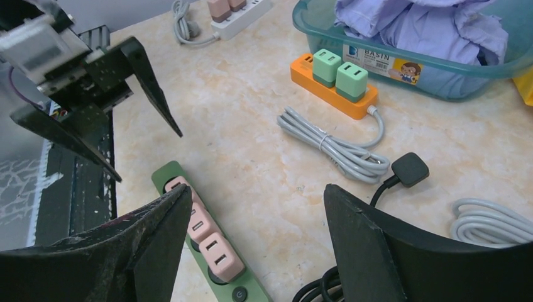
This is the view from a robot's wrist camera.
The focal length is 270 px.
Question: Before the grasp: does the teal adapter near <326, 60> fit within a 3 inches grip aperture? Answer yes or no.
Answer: Yes.

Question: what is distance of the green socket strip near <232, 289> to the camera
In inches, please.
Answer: About 11.6 inches.

